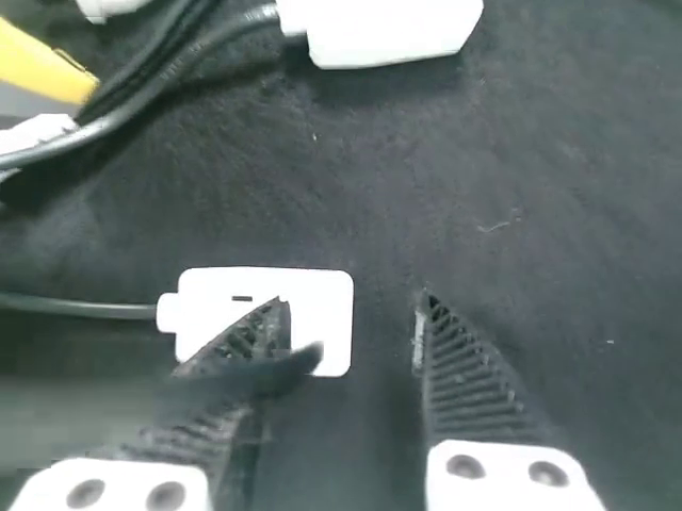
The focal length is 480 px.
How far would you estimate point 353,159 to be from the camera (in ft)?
0.499

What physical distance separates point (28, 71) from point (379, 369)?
0.396 ft

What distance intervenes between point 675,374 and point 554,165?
74mm

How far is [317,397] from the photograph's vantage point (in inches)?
5.87

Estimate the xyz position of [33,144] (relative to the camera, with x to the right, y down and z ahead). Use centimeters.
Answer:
(-8.7, -3.0, 14.1)

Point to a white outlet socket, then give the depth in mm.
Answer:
(308,303), 141 mm

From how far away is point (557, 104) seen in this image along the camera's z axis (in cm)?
15.2

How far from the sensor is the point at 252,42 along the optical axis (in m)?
0.153

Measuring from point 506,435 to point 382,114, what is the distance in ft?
0.334

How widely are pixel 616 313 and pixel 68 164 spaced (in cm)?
17.6

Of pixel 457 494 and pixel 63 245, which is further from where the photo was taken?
pixel 63 245

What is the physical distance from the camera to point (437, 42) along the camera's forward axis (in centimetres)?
14.3

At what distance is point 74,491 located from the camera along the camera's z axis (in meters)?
0.072

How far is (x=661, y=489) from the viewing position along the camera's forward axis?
148 millimetres

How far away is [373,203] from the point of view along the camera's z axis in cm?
15.1

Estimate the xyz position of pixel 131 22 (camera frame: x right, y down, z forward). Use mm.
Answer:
(-64, -71, 154)
